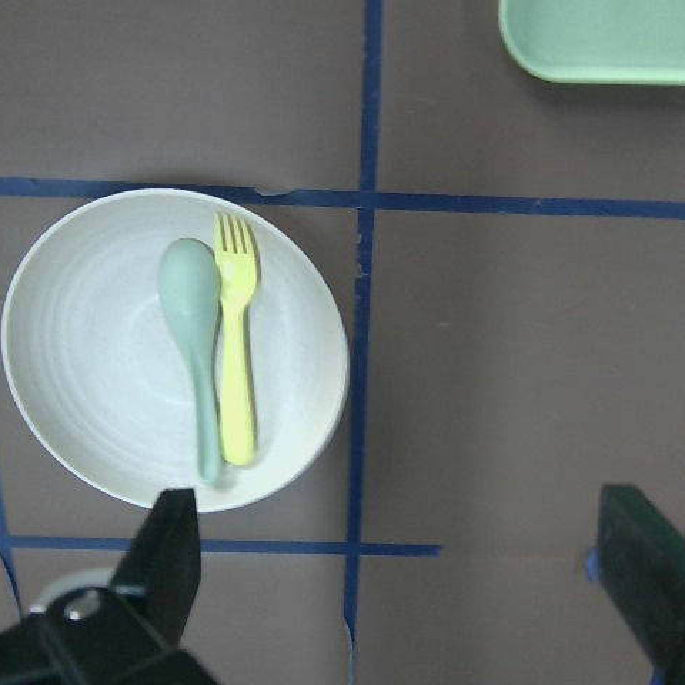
To get to the light-green tray located at (572, 42) in this view, which way must the plate located at (94, 367) slide, left or right? right
To decrease the distance from the light-green tray located at (572, 42), which vertical direction in the image should the gripper take? up
To withdraw sideways from the fork located at (237, 260), should the gripper move to the left or to the right? right
Judging by the photo, is the light-green tray located at (572, 42) more to the left or more to the right than the spoon located at (189, 277)? right
Quick question: up or down in the image to get the gripper away from the spoon located at (189, 277)? down
Within the camera frame, is the plate located at (94, 367) situated up or down from the fork located at (237, 260)? down
